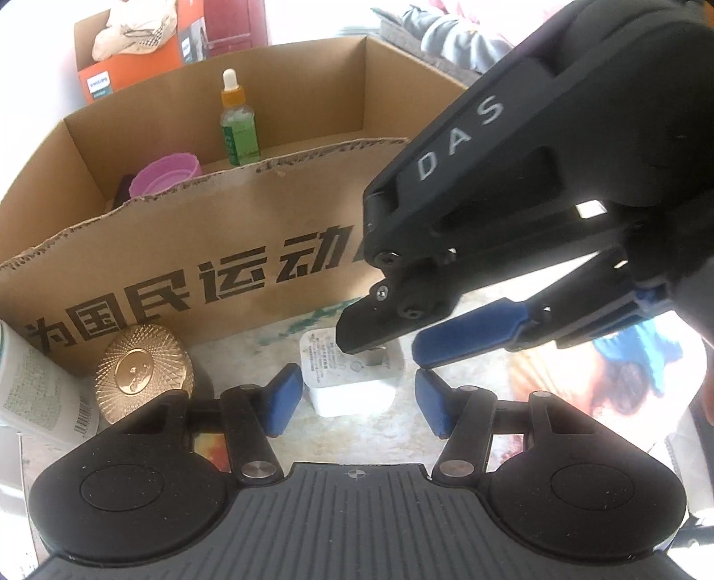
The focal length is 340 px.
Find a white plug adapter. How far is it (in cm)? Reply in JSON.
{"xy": [350, 379], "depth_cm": 11.9}
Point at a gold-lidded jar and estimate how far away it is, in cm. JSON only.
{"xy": [145, 373], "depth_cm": 12.5}
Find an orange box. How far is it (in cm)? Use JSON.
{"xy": [143, 71], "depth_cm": 73.8}
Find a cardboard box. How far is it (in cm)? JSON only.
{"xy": [232, 250], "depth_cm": 13.1}
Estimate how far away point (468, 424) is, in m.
0.080
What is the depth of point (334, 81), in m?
0.267
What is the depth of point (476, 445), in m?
0.070
